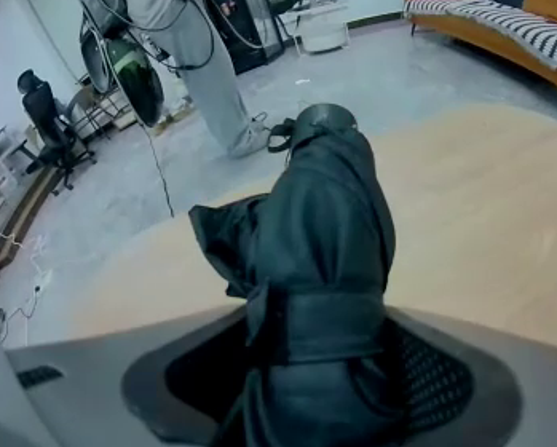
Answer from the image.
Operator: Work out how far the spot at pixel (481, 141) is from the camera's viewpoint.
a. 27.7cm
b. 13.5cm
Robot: a. 27.7cm
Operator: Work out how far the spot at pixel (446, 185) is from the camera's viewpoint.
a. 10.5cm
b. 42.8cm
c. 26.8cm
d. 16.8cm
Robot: c. 26.8cm
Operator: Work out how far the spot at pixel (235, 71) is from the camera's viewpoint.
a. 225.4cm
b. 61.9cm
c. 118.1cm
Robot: a. 225.4cm
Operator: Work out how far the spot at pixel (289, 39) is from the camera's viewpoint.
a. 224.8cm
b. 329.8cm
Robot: a. 224.8cm
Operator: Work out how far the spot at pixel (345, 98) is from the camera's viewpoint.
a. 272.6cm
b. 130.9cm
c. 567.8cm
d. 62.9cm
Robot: b. 130.9cm
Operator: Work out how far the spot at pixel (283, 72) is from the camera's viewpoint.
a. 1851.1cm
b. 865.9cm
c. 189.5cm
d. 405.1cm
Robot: c. 189.5cm
